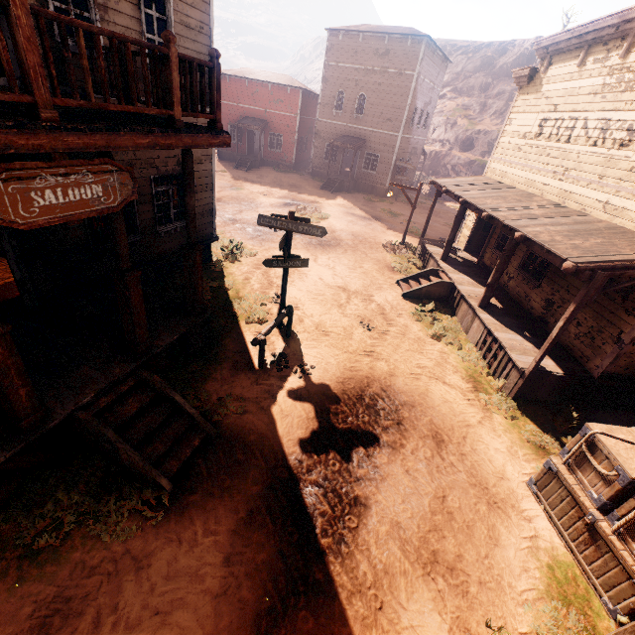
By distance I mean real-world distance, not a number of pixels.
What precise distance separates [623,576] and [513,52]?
244 feet

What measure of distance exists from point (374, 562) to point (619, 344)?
7.44 m

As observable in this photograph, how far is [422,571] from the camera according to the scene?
470 centimetres

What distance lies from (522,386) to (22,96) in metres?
10.1

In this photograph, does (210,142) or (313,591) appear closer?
(313,591)

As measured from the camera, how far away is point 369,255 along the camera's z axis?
1572cm

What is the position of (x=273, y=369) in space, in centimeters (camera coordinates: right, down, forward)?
(-108, 128, 778)

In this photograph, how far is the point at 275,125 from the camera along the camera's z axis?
29.7m

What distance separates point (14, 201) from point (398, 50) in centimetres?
2911

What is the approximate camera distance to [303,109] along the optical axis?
29797 millimetres

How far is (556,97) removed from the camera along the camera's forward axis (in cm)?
1075

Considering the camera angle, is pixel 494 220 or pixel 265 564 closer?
pixel 265 564

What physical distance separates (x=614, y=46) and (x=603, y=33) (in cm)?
57

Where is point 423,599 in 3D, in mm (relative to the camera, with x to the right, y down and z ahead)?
(1470, 3928, 4418)

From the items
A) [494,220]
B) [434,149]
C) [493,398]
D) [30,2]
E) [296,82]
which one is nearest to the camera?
[30,2]

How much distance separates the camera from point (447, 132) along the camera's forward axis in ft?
148

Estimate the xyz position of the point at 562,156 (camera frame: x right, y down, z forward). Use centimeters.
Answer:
(777, -512, 1009)

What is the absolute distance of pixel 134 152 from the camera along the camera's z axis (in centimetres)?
770

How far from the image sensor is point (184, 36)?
7.94 m

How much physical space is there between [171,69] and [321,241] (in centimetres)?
1209

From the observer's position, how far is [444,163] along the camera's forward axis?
40.8 metres

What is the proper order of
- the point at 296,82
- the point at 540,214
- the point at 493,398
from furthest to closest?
the point at 296,82
the point at 540,214
the point at 493,398
